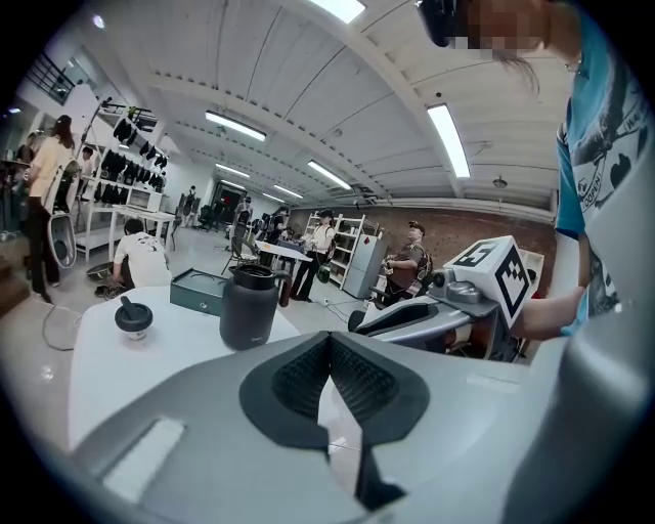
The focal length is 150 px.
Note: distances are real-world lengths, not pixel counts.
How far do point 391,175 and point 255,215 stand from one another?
4.215 metres

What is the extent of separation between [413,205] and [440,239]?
3.226 ft

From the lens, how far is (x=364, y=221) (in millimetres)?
3783

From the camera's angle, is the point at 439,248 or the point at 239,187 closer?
the point at 439,248

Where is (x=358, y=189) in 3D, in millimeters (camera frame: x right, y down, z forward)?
(787, -1844, 3911)

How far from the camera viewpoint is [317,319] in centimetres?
208.5

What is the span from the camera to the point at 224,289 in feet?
1.002

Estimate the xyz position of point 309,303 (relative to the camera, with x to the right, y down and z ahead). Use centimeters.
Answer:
(-33.2, 75.9, 252.3)

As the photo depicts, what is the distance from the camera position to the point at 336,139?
2367 mm

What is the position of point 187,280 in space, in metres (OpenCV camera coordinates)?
(-0.451, 0.072, 0.389)

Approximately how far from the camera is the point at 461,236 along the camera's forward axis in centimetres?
246.9

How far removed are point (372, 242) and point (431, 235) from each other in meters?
1.306

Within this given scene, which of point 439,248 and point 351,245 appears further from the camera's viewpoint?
point 351,245

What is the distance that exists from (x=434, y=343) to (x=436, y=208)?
3771 mm

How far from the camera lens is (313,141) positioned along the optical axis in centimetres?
249.8

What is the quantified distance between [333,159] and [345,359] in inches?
136.86

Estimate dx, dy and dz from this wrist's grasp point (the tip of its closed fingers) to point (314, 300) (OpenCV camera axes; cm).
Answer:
(-27.1, 70.3, 259.7)

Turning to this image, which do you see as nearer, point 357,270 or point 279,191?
point 357,270

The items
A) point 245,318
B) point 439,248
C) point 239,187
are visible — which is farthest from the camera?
point 239,187

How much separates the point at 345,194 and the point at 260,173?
2924 millimetres

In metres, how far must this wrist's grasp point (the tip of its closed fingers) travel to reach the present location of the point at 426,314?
0.110

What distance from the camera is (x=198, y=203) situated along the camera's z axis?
4.223 meters

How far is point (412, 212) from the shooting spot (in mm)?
3306

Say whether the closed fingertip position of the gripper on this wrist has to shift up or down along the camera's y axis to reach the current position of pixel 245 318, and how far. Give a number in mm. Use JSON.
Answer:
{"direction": "down", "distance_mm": 77}

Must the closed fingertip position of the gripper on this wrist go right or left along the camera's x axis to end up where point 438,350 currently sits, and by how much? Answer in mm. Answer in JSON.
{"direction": "right", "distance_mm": 85}

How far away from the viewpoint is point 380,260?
3584 mm

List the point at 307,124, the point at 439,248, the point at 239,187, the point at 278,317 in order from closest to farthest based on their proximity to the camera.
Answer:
the point at 278,317 → the point at 307,124 → the point at 439,248 → the point at 239,187
